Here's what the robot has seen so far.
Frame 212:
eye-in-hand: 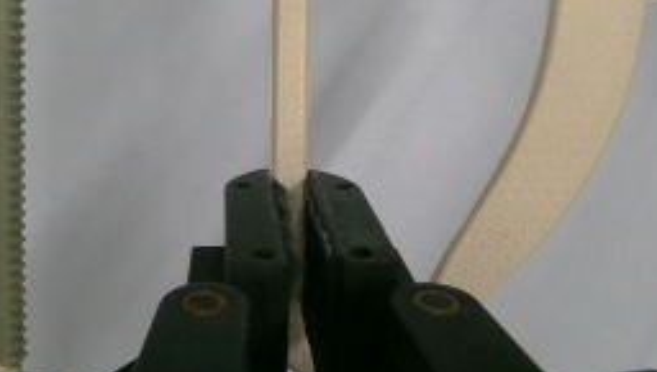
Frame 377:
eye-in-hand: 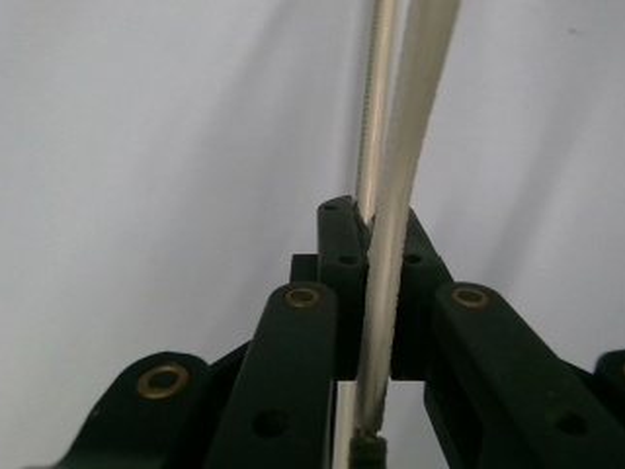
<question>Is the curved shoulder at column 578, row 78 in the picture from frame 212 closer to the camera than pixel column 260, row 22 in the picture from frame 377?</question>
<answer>yep</answer>
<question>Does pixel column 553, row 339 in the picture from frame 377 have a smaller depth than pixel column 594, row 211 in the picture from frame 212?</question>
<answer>yep</answer>
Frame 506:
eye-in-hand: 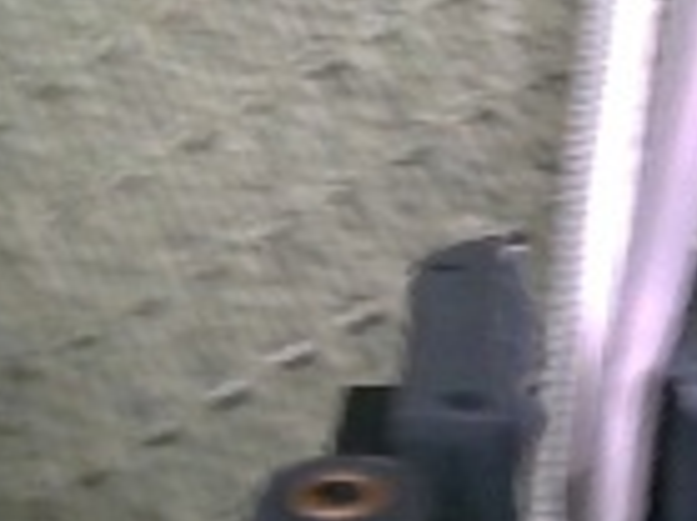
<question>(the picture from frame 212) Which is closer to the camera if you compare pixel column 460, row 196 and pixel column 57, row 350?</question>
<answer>pixel column 57, row 350</answer>
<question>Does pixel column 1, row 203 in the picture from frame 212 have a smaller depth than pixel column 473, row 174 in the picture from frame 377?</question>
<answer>yep</answer>
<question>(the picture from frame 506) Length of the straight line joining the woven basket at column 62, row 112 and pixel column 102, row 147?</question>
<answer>1.1 cm</answer>
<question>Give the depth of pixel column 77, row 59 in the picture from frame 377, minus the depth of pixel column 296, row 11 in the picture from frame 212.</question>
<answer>7.7 cm</answer>
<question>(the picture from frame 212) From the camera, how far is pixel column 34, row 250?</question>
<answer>15.2 cm</answer>
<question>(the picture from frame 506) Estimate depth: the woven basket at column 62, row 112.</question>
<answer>21.1 cm</answer>
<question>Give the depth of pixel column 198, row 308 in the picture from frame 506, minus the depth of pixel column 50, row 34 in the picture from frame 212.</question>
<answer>3.1 cm</answer>
